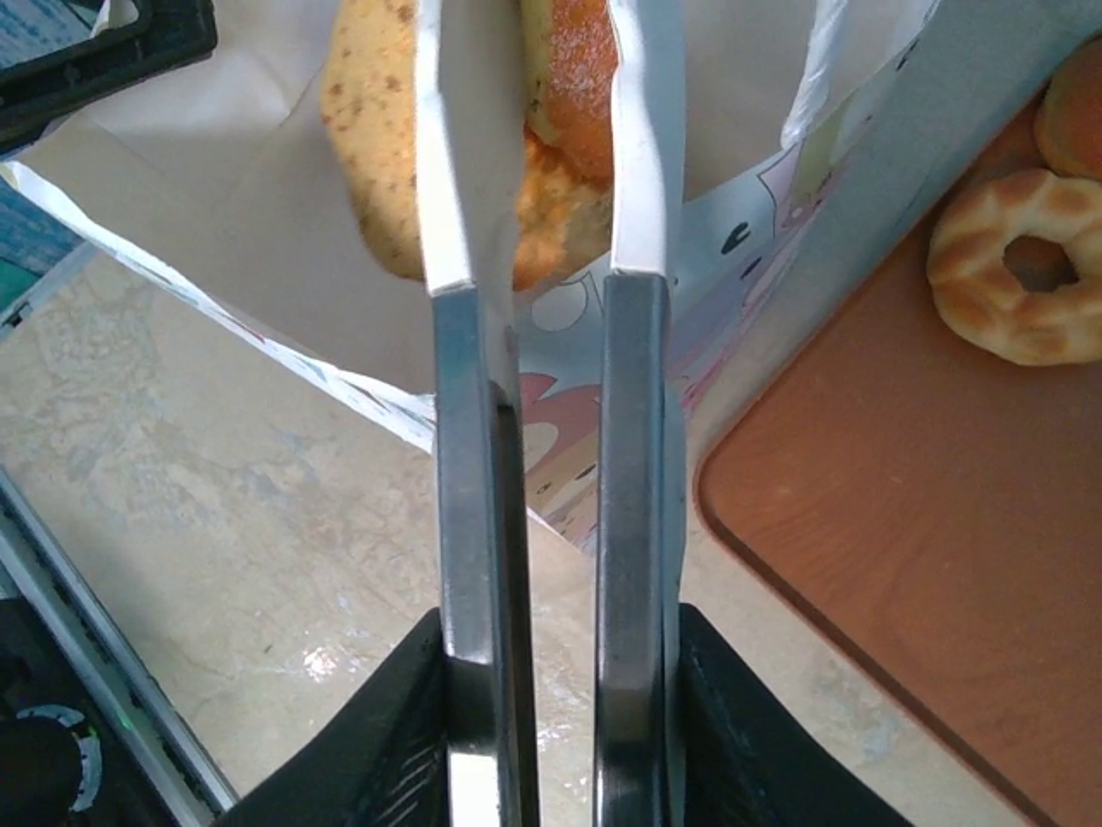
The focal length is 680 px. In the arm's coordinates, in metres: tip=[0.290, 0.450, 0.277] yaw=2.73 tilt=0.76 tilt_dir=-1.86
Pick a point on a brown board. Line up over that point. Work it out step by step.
Brown board: at (908, 486)
Spot straight below the gripper: (561, 639)
Offset right in the picture ≈ 0.143 m
Offset up in the picture ≈ 0.058 m
Picture right, in the arm's axes = (cos(yaw), sin(yaw)) = (cos(2.73), sin(2.73)) = (-0.916, 0.400)
Picture up, in the arm's axes = (-sin(yaw), cos(yaw)) = (-0.400, -0.916)
Move = offset right · picture right + offset up · picture up = 0.143 · (-0.916, 0.400) + 0.058 · (-0.400, -0.916) = (-0.154, 0.004) m
Goal = tip + move = (0.290, 0.450) + (-0.154, 0.004) = (0.136, 0.454) m
Distance to move = √((-0.154)² + 0.004²) = 0.154 m
Lined up before moving (within 0.02 m)? 0.154 ≥ 0.02, so no
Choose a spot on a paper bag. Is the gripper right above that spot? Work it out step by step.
Paper bag: at (200, 173)
Spot straight below the gripper: (561, 639)
Offset right in the picture ≈ -0.083 m
Offset up in the picture ≈ 0.098 m
Picture right, in the arm's axes = (cos(yaw), sin(yaw)) = (cos(2.73), sin(2.73)) = (-0.916, 0.400)
Picture up, in the arm's axes = (-sin(yaw), cos(yaw)) = (-0.400, -0.916)
Move = offset right · picture right + offset up · picture up = -0.083 · (-0.916, 0.400) + 0.098 · (-0.400, -0.916) = (0.037, -0.123) m
Goal = tip + move = (0.290, 0.450) + (0.037, -0.123) = (0.327, 0.327) m
Distance to move = √(0.037² + (-0.123)²) = 0.128 m
Lined up (within 0.02 m)? 0.128 ≥ 0.02, so no
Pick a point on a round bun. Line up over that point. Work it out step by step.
Round bun: at (1070, 119)
Spot straight below the gripper: (561, 639)
Offset right in the picture ≈ 0.240 m
Offset up in the picture ≈ 0.242 m
Picture right, in the arm's axes = (cos(yaw), sin(yaw)) = (cos(2.73), sin(2.73)) = (-0.916, 0.400)
Picture up, in the arm's axes = (-sin(yaw), cos(yaw)) = (-0.400, -0.916)
Move = offset right · picture right + offset up · picture up = 0.240 · (-0.916, 0.400) + 0.242 · (-0.400, -0.916) = (-0.317, -0.126) m
Goal = tip + move = (0.290, 0.450) + (-0.317, -0.126) = (-0.027, 0.324) m
Distance to move = √((-0.317)² + (-0.126)²) = 0.341 m
Lined up before moving (within 0.02 m)? 0.341 ≥ 0.02, so no
